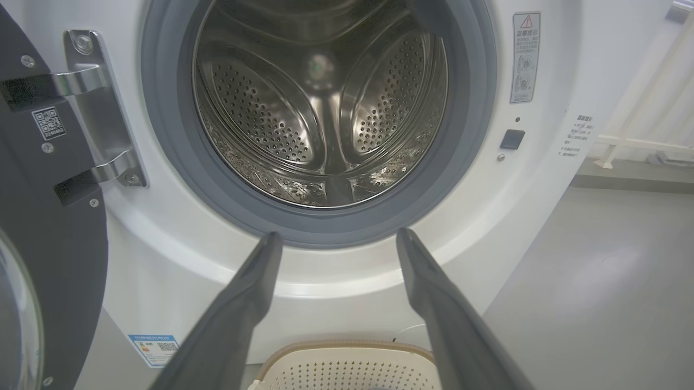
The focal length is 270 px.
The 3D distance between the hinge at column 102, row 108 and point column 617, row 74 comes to 47.8cm.
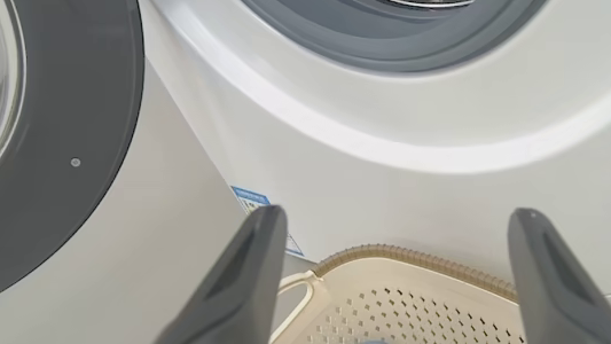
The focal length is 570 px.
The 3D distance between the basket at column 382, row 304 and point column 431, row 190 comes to 14.9cm.
